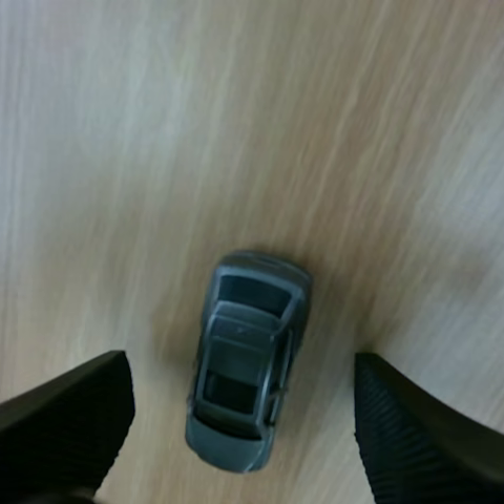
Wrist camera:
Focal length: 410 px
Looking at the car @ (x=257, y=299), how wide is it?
I'd say 2.4 cm.

